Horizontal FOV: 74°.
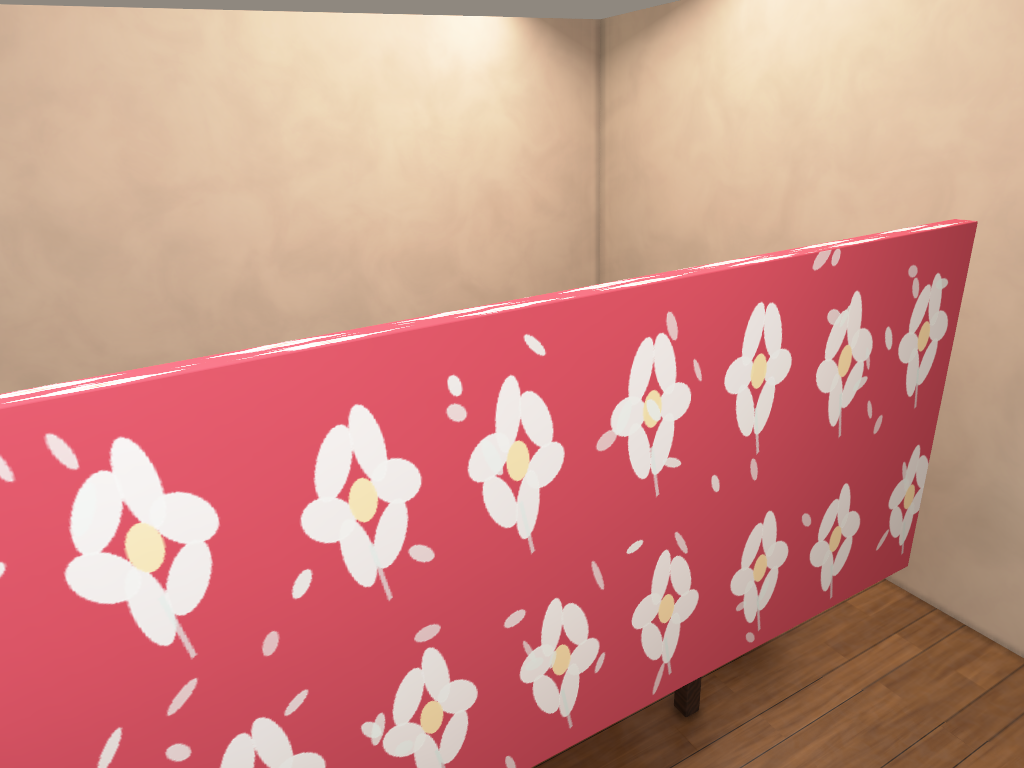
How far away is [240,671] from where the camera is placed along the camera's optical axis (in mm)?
1092

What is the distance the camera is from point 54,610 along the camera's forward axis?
3.035 ft

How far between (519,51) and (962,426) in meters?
2.958

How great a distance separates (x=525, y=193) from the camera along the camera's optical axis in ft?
13.680

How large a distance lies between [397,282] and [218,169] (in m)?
1.093

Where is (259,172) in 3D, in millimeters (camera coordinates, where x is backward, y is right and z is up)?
(-3412, -1271, 1065)

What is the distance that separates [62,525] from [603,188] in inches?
155.99

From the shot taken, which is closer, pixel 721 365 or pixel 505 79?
pixel 721 365

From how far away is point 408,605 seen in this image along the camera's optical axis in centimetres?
121.6

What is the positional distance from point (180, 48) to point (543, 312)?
9.383 feet

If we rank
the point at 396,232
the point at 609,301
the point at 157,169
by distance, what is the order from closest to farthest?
the point at 609,301, the point at 157,169, the point at 396,232

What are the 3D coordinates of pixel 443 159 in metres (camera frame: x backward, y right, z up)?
(-3.853, -0.390, 1.277)

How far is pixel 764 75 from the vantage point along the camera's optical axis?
3.144 meters

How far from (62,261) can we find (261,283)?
877 mm

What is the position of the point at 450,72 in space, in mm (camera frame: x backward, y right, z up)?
(-3724, -338, 1712)

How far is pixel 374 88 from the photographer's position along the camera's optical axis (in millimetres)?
3557

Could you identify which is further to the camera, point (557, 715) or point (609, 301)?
point (557, 715)

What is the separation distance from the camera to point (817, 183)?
3024 millimetres

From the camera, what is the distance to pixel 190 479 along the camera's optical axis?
0.961 metres

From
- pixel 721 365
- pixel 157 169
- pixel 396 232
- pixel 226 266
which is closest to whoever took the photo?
pixel 721 365

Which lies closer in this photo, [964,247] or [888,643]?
[964,247]

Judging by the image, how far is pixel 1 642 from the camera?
2.968 ft

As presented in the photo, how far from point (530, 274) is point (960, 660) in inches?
116.80
